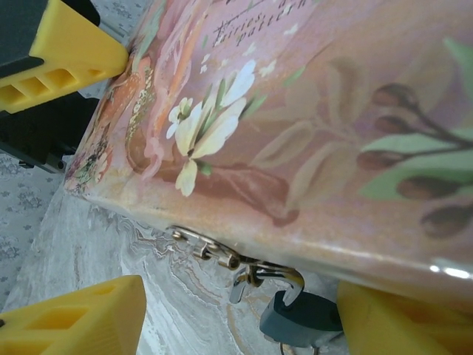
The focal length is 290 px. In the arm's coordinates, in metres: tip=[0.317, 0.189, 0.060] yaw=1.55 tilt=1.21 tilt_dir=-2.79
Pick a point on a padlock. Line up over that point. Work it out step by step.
Padlock: pixel (307, 323)
Where the gripper would land: (317, 306)
Offset right in the image ≈ 0.012 m, after correcting for the viewing angle (in raw pixels, the point is left of the landing spot)
Offset up in the image ≈ -0.011 m
Image right, in the arm's axes = (cos(yaw), sin(yaw)) = (cos(1.55), sin(1.55)) = (0.021, 1.000)
Image up, in the arm's axes = (-sin(yaw), cos(yaw)) = (-1.000, 0.021)
Move = offset right × image right + offset up × image up = 0.012 × (0.021, 1.000) + (-0.011) × (-1.000, 0.021) = (0.011, 0.012) m
New position = tip + move = (0.317, 0.189) + (0.011, 0.012) = (0.328, 0.201) m
Distance to move = √(0.011² + 0.012²) = 0.016 m
Lined up before the move (within 0.02 m)? 0.016 < 0.02, so yes
